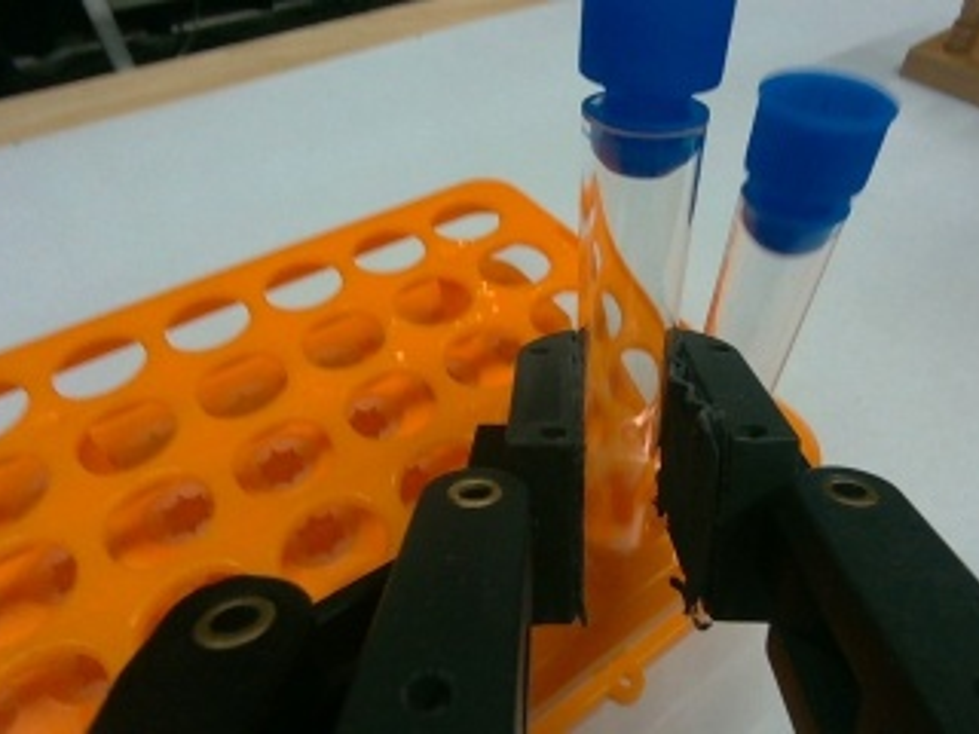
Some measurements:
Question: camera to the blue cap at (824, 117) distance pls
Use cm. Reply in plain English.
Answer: Relative to the camera, the blue cap at (824, 117) sits at a depth of 7.7 cm.

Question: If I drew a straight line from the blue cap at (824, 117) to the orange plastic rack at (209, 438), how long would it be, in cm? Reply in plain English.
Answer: The actual distance between the blue cap at (824, 117) and the orange plastic rack at (209, 438) is close to 11.8 cm.

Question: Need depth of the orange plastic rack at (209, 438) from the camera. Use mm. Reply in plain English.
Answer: From the lens, the orange plastic rack at (209, 438) is about 127 mm away.

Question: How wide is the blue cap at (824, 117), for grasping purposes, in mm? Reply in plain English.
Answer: Width-wise, the blue cap at (824, 117) comes in at 15 mm.

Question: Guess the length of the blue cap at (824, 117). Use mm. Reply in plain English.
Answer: The longest measurement of the blue cap at (824, 117) is around 22 mm.

